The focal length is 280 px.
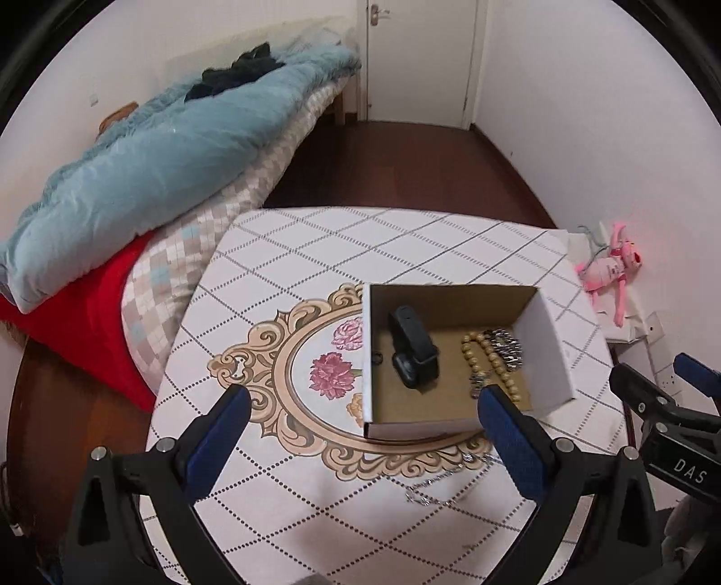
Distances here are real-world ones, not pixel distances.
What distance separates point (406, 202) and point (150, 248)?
1.052 metres

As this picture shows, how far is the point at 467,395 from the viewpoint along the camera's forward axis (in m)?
0.241

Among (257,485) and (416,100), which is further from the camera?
(416,100)

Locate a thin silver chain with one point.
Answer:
[425, 500]

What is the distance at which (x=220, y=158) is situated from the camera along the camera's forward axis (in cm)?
37.1

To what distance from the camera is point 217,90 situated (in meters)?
0.873

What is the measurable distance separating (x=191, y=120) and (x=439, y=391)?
0.572 meters

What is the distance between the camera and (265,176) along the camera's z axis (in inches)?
19.92

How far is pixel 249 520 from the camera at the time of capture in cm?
17.0

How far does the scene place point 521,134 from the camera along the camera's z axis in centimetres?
112.9

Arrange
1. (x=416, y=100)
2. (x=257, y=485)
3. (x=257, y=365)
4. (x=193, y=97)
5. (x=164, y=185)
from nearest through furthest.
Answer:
(x=257, y=485), (x=257, y=365), (x=164, y=185), (x=193, y=97), (x=416, y=100)

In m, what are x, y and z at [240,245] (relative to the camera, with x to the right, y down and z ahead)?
(-0.173, -0.085, 0.359)

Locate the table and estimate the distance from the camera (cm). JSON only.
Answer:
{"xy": [280, 252], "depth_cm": 35.0}

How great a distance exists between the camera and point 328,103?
1.010 metres

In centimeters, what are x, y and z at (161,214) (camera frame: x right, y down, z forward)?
(-29.6, -13.4, 31.1)

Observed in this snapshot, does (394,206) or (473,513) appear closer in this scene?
(473,513)

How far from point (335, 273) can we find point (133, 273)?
283 mm

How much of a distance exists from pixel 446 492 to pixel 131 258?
18.32 inches

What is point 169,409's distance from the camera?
0.728 ft
